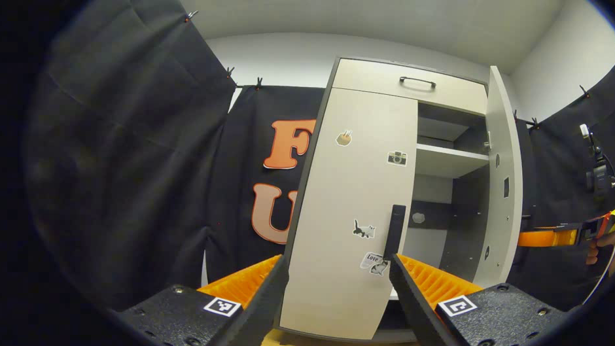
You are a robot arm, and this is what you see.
How far apart are point 209,60 and the tall grey shoe cabinet at 411,86 in real space, point to point? No need to be exact. Spell it out.
=> Ninety-six centimetres
How far apart are the white inner shelf at 450,159 and point 298,161 in real space, point to point? No need to be exact. Spell it out.
=> Seventy-four centimetres
How far apart are point 250,248 and point 502,68 in real space, point to point? No need to be exact. Spell it out.
=> Three hundred four centimetres
How far apart are point 388,286 and point 371,297 in real space, point to point? No need to be exact. Spell it out.
=> Five centimetres
